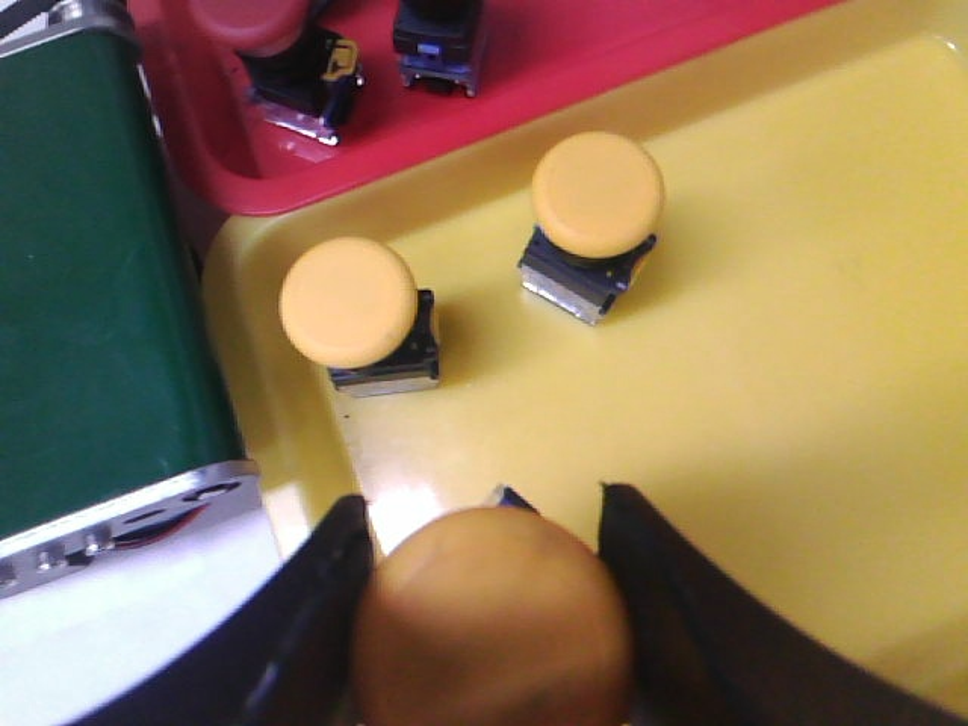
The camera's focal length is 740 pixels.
Q1. Compared with 60 mm, is the yellow button at (596, 185) wider? Answer yes or no.
A1. No

Q2. Picture the camera frozen in place: which way must the yellow tray at (775, 384) move to reach the horizontal centre of the image?
A2. Left

Q3. Getting the yellow button at (596, 185) to the yellow tray at (775, 384) means moving it which way on screen, right or left?
A3. Right

Q4. Going by the image alone, is the red tray at (555, 52) on the right or the left of the yellow tray at (775, 384)?
A4. Left

